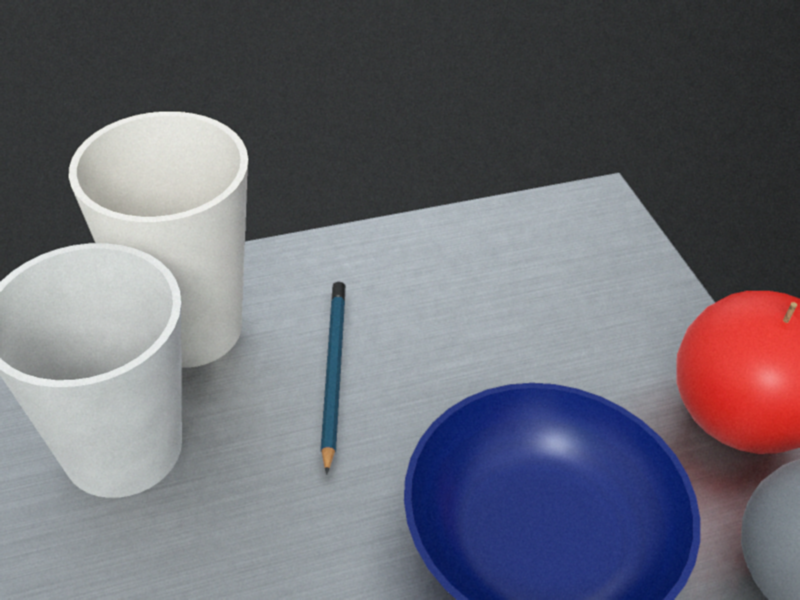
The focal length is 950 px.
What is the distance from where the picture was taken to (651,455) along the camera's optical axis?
1.345 feet

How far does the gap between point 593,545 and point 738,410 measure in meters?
0.08

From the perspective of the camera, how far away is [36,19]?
7.891ft

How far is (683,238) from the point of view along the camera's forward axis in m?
1.93

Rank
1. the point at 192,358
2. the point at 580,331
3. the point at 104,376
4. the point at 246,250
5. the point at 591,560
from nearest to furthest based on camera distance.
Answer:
the point at 104,376 → the point at 591,560 → the point at 192,358 → the point at 580,331 → the point at 246,250

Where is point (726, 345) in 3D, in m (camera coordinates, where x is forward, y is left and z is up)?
(0.408, -0.140, -0.019)

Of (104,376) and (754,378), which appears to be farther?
(754,378)

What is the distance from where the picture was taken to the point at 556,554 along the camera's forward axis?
0.40m

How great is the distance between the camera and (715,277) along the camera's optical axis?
1.86m

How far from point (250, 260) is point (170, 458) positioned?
0.448ft

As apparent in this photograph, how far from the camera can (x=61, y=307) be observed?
1.313 ft

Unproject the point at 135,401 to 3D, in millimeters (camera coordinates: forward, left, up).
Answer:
(363, 101, -39)

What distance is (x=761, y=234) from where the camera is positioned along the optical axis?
1947mm

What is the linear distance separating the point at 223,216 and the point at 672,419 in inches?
9.06

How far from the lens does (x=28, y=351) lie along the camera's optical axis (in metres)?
0.39

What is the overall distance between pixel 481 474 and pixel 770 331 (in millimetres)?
138

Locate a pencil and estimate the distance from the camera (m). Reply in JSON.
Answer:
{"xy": [333, 375], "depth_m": 0.456}

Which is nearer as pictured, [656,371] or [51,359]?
[51,359]
